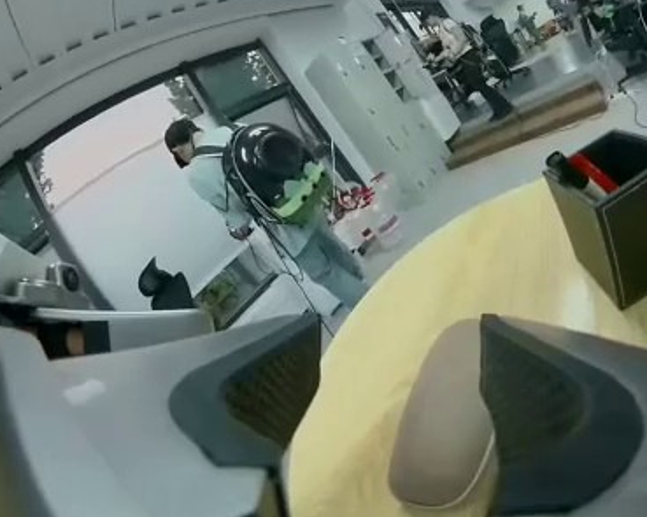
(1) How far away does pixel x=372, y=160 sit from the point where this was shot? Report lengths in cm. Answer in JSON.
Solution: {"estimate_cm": 241.2}
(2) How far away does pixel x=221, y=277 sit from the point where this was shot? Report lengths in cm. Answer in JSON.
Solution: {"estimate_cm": 232.5}
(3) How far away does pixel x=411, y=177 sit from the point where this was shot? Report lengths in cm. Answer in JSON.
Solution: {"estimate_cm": 226.7}
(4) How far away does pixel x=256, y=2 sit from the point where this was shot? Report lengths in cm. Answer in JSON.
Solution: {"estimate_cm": 191.8}
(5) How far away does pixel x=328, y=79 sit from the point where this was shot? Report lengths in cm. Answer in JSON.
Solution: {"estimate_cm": 207.2}
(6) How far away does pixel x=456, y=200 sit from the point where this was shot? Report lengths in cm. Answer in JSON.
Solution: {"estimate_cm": 195.4}
